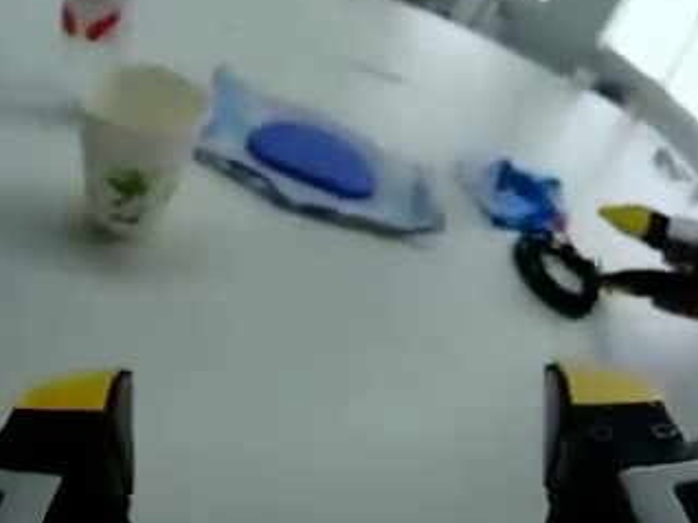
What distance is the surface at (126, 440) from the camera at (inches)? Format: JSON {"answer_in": 3.7}
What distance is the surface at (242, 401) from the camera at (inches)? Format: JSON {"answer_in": 8.6}
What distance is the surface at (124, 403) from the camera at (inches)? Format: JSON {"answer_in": 3.8}
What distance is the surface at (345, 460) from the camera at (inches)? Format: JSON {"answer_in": 8.7}
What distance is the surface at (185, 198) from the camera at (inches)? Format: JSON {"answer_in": 11.5}
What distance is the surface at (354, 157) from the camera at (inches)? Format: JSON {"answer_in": 15.4}
